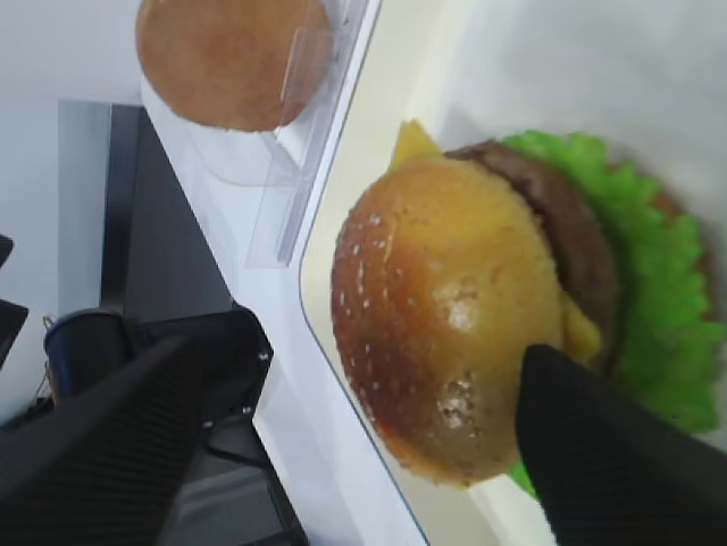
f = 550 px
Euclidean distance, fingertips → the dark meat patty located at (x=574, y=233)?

About 0.063 metres.

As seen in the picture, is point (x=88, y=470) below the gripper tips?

Yes.

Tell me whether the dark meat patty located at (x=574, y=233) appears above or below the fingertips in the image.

Above.

